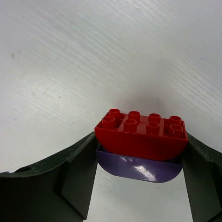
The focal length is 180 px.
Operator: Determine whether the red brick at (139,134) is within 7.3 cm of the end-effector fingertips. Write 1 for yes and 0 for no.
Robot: 1
